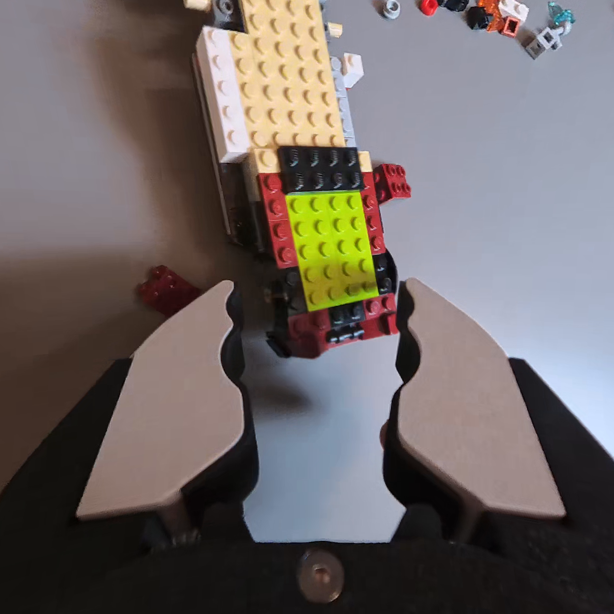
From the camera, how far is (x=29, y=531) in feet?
0.196

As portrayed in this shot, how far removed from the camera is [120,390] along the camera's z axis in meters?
0.085

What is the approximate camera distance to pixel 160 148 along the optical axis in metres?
0.162

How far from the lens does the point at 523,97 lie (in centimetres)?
19.3

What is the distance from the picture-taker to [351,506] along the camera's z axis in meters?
0.164

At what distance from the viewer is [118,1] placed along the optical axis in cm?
16.4

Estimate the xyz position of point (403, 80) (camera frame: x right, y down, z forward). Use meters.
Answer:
(0.047, -0.109, 0.183)

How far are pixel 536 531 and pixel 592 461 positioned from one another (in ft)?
0.064

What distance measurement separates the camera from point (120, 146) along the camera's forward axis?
0.160 m

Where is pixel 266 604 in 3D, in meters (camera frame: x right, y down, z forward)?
(-0.005, 0.036, 0.047)

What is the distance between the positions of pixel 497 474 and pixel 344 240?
0.097 metres

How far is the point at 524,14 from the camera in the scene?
193 millimetres

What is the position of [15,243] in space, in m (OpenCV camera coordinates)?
(-0.110, -0.024, 0.151)

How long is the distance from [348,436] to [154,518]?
0.116 m

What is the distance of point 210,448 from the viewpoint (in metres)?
0.071

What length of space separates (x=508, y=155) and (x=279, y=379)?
0.159 meters
